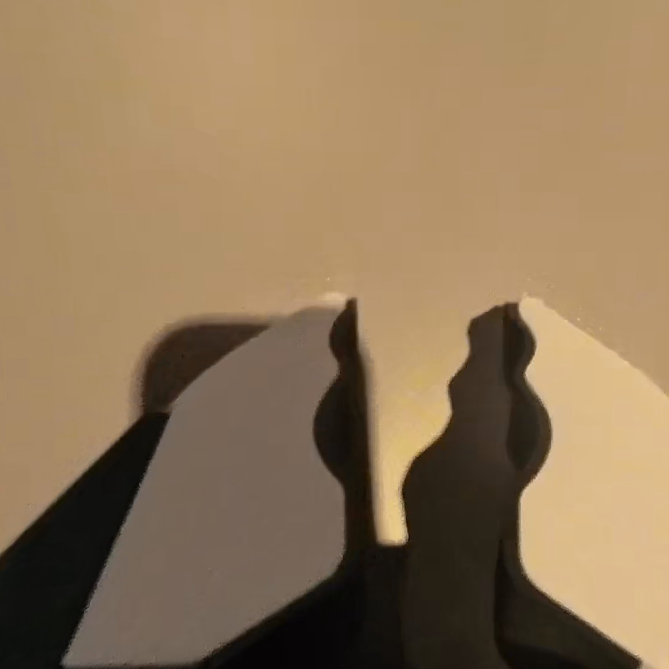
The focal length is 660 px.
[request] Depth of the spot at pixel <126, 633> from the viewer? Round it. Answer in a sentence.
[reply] In this image, the depth of the spot at pixel <126, 633> is roughly 7 centimeters.
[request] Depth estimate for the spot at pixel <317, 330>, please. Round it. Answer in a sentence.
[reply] The camera is separated from the spot at pixel <317, 330> by 11 centimeters.
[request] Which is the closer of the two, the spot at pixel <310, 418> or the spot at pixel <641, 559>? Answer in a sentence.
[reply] Measured from the camera, the closer of the spot at pixel <310, 418> and the spot at pixel <641, 559> is the spot at pixel <641, 559>.
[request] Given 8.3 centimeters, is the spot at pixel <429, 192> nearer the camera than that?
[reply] no
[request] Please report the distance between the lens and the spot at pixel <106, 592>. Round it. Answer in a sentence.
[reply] The camera is separated from the spot at pixel <106, 592> by 7 centimeters.
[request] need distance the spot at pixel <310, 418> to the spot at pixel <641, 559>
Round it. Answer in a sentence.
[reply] The 3D distance between the spot at pixel <310, 418> and the spot at pixel <641, 559> comes to 5 centimeters.
